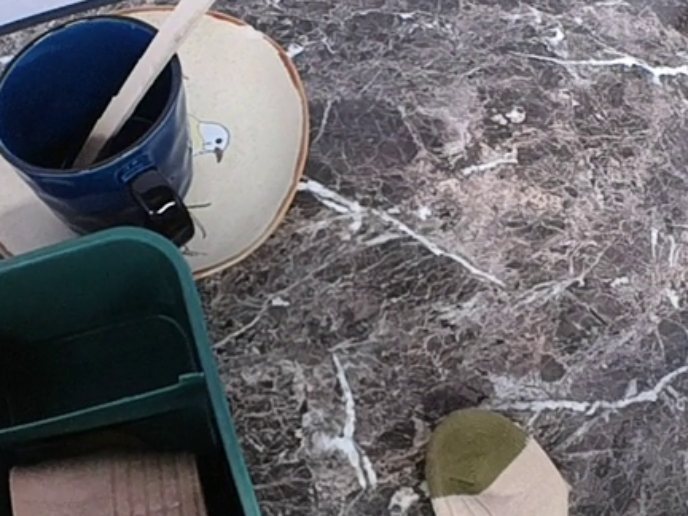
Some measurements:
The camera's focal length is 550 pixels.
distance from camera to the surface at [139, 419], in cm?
24.0
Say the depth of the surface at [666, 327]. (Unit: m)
0.315
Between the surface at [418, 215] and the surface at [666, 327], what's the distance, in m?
0.182
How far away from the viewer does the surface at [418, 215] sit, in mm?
317
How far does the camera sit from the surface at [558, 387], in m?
0.291
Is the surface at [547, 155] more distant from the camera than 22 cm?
Yes.
